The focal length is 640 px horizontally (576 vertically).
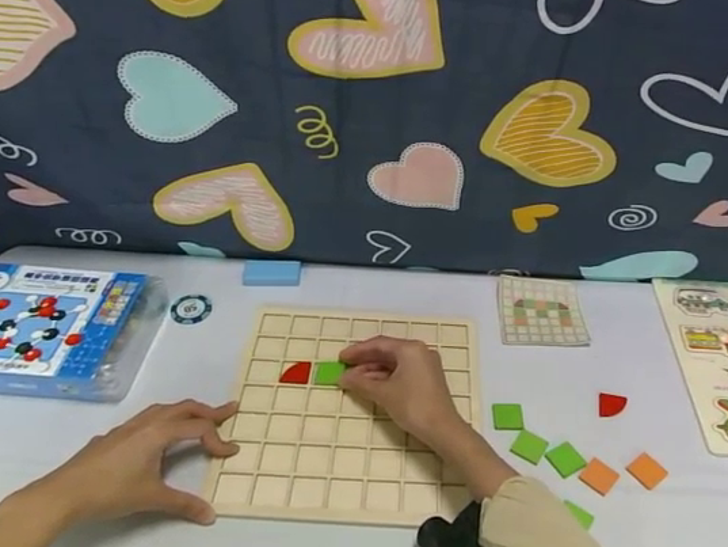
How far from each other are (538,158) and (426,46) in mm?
157

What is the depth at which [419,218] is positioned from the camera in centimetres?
64.1

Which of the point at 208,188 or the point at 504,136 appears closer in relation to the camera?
the point at 504,136

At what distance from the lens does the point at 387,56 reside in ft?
1.63

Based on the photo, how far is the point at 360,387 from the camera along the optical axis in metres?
0.56

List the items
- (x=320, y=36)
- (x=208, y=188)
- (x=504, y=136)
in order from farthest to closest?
1. (x=208, y=188)
2. (x=504, y=136)
3. (x=320, y=36)

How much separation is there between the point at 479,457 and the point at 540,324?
0.731 feet

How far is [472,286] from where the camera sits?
0.68 m

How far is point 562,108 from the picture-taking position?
51.8cm

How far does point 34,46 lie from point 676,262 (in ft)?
2.12

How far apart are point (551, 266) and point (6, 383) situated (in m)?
0.53

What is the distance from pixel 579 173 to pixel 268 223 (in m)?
0.31

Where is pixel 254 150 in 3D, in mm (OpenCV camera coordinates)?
(-100, -126, 588)

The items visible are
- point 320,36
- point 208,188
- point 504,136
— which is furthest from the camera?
point 208,188

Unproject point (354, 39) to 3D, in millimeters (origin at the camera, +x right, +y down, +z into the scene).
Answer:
(-8, -204, 491)

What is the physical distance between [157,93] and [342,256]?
0.849 feet

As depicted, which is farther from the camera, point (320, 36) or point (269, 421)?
point (269, 421)

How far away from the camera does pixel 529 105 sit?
516 millimetres

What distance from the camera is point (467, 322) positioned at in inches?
25.48

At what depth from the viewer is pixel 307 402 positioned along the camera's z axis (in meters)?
0.58

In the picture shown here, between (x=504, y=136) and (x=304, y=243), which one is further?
(x=304, y=243)

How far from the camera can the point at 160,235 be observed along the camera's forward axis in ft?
2.26

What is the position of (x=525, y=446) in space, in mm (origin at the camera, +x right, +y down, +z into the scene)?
(139, 164, 558)
